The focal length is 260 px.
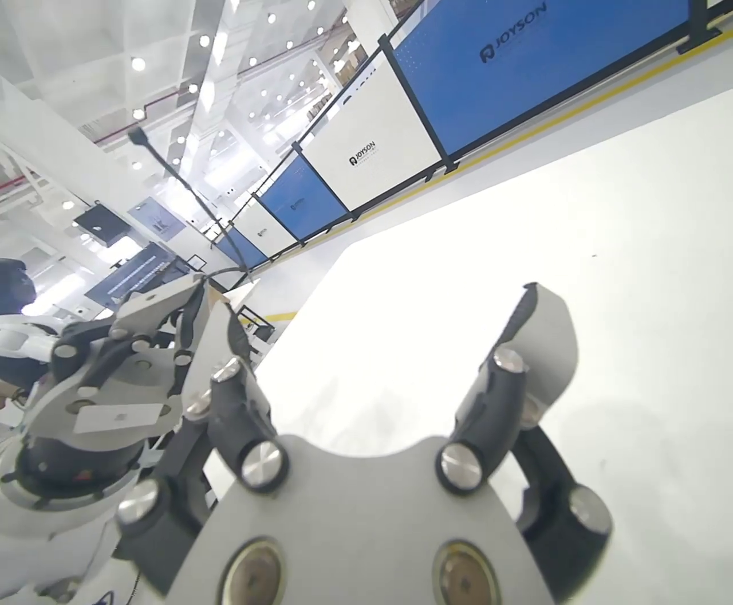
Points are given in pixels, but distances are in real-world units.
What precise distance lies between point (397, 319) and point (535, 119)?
2.400 meters

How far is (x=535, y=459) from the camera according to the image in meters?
0.074

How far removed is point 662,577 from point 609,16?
2.414 m

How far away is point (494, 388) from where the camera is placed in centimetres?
7.2

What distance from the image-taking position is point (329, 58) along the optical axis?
4.772 meters

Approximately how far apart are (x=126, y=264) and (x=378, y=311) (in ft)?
15.570

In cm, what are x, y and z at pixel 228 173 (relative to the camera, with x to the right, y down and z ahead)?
(-308.0, -220.2, 505.0)

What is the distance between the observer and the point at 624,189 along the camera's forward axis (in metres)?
0.269

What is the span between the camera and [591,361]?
0.621 ft

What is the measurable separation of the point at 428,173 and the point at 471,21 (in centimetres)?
110.0

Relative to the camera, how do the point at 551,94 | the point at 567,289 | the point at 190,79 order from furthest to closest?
the point at 190,79
the point at 551,94
the point at 567,289

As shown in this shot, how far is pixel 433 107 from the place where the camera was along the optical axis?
2137 millimetres

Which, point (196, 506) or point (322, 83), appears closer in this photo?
point (196, 506)

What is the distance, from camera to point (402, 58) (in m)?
1.977

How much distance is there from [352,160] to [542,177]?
8.994ft

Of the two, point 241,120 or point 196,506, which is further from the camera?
point 241,120

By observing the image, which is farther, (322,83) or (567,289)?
(322,83)

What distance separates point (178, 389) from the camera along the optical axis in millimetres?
175

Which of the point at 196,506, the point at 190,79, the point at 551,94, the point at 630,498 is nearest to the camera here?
the point at 196,506

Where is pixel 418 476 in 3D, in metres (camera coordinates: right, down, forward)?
(0.008, 0.043, 0.057)

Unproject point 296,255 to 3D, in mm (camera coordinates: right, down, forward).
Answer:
(-1353, -446, 3938)

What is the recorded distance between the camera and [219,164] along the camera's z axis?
495.8 centimetres
